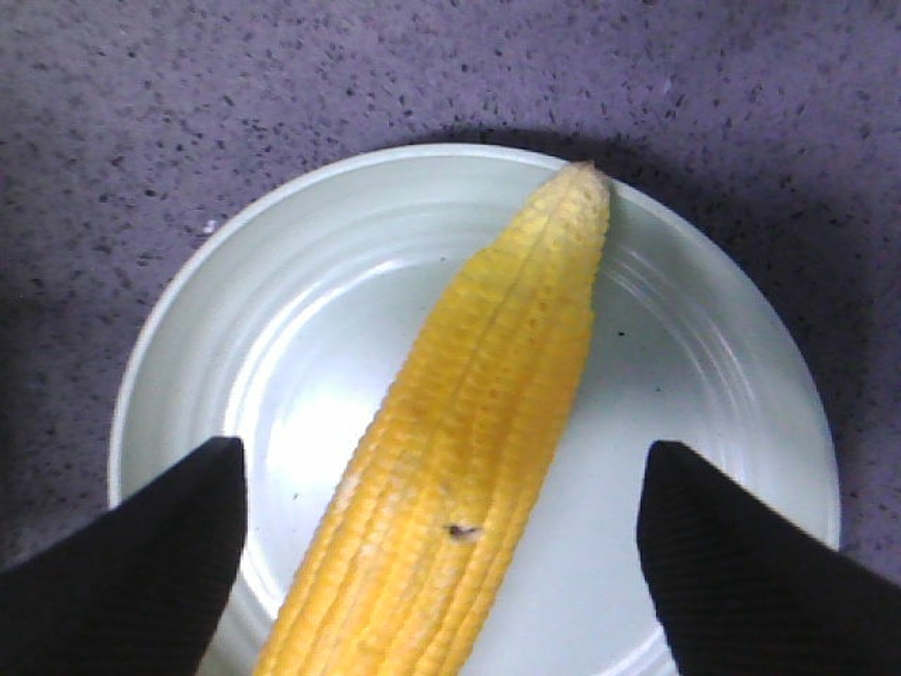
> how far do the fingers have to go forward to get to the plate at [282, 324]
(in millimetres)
Around 90 millimetres
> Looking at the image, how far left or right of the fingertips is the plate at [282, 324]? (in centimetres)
4.8 centimetres to the left
